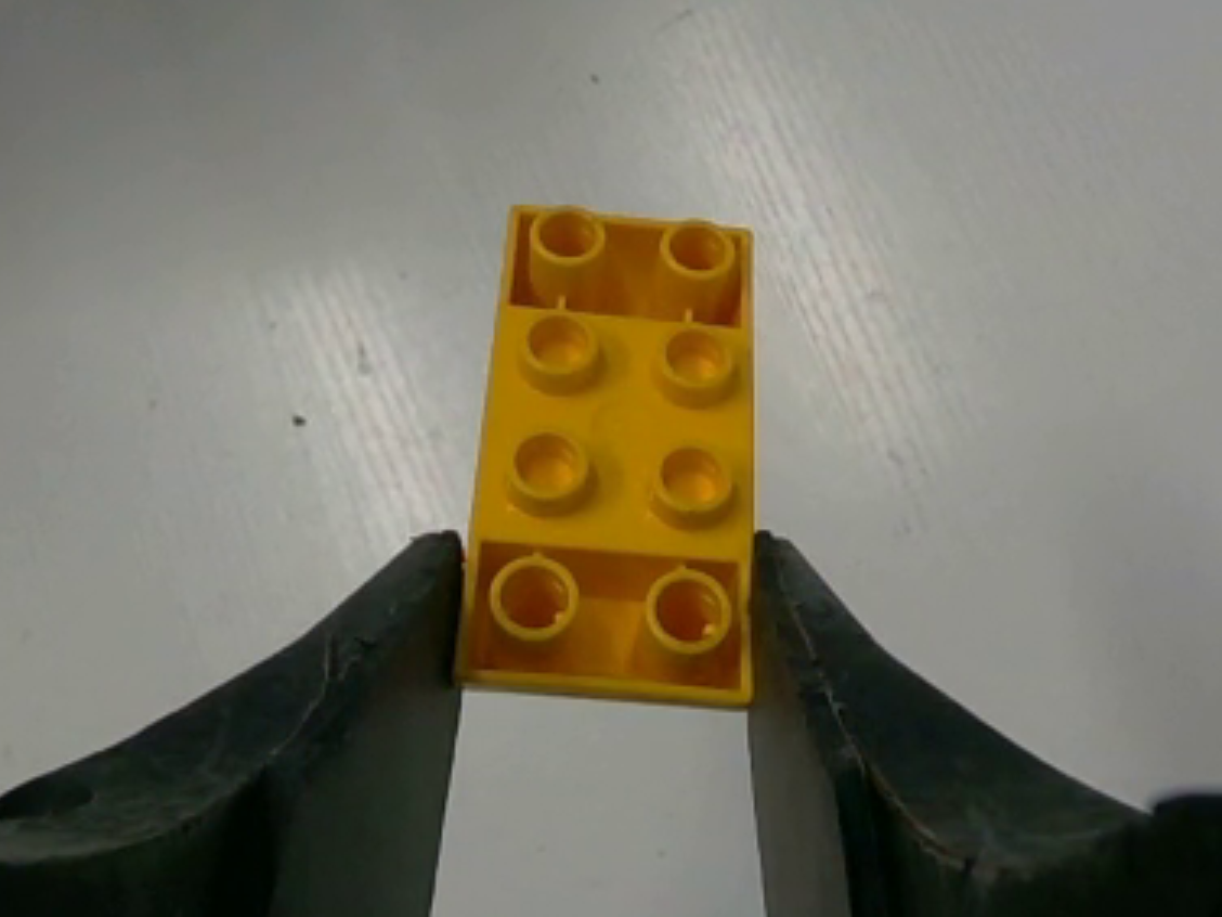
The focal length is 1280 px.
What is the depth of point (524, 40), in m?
0.43
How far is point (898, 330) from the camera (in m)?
0.39
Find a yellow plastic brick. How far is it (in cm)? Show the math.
Pixel: (612, 492)
Endpoints: (482, 445), (751, 465)
Apparent size = sqrt((751 - 482)^2 + (465 - 445)^2) = 270 px
Actual size ≈ 3.0 cm
Distance = focal length * actual size / apparent size = 1280 * 3.0 / 270 = 14.2 cm
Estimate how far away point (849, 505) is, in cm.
38.8
